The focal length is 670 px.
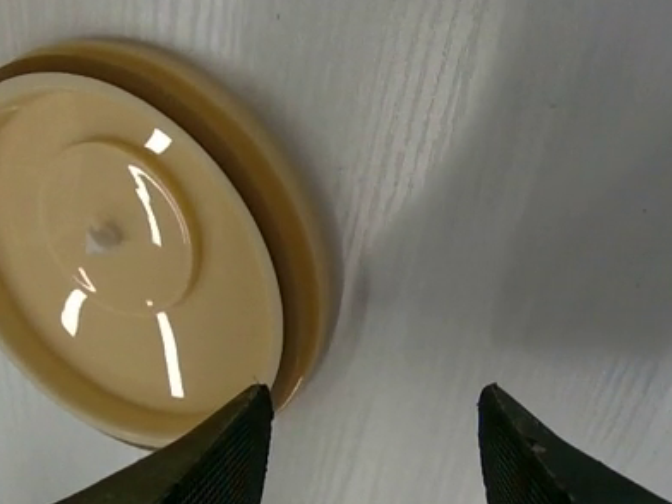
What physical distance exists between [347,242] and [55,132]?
0.08 m

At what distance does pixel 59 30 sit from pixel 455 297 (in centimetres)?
11.5

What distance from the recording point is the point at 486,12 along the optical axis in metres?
0.13

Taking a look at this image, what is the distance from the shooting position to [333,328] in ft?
0.56

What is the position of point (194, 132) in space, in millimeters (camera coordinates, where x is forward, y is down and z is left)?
(152, -26, 31)

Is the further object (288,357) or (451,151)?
(288,357)

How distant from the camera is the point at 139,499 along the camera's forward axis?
0.274ft

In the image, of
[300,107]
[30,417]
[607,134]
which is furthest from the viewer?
[30,417]

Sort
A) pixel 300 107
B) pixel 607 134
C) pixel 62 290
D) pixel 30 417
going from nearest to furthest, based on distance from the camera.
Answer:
pixel 607 134 → pixel 300 107 → pixel 62 290 → pixel 30 417

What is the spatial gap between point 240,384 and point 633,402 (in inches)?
3.88

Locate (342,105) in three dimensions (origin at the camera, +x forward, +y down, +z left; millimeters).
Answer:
(149, -32, -2)

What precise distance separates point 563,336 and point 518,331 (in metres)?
0.01

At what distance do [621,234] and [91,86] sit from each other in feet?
0.39

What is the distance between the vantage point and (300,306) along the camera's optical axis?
0.531 ft

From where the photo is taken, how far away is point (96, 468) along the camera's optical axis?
234 mm

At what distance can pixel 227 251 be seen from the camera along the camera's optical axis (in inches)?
6.39

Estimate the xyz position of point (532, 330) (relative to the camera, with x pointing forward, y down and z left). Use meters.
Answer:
(0.151, 0.018, -0.045)

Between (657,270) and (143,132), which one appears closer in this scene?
(657,270)

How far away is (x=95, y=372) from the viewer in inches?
7.99

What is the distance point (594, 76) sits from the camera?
12.6 centimetres

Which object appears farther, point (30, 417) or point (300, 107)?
point (30, 417)

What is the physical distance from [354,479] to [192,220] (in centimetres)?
8.7

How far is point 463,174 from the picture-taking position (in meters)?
0.14
